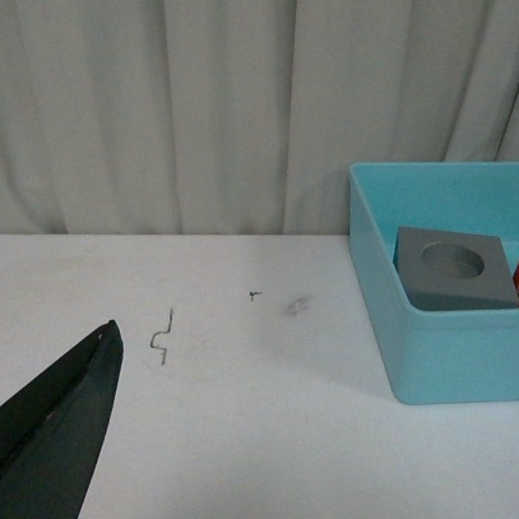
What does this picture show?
A dark gripper finger reaches over a white, lightly marked table with a light blue bin holding a grey block and part of something red, in front of a pale curtain.

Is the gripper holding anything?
No, nothing visible

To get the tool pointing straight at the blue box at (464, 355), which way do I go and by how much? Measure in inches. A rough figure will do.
Right 5 inches / down 8 inches

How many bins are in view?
Just one

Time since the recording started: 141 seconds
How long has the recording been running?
It has been running for 141 seconds.

